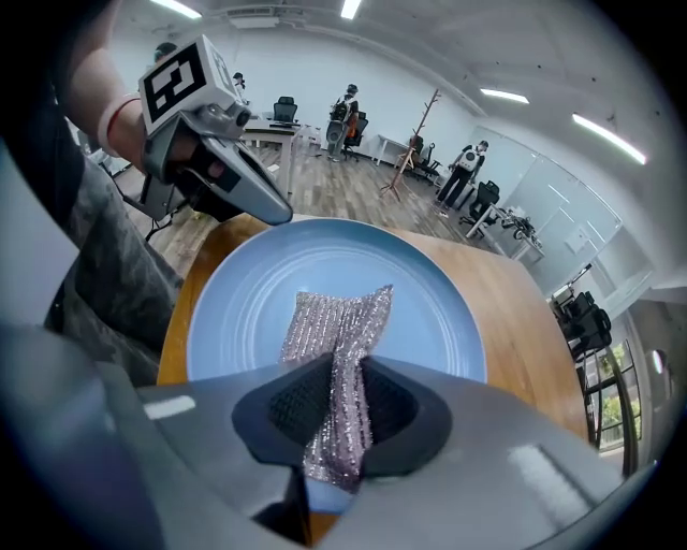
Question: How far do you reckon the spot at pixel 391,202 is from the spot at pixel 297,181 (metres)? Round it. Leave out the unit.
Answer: 1.4

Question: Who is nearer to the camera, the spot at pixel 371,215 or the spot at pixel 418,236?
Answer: spot at pixel 418,236

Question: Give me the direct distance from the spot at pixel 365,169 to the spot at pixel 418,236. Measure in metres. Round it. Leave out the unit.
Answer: 3.7

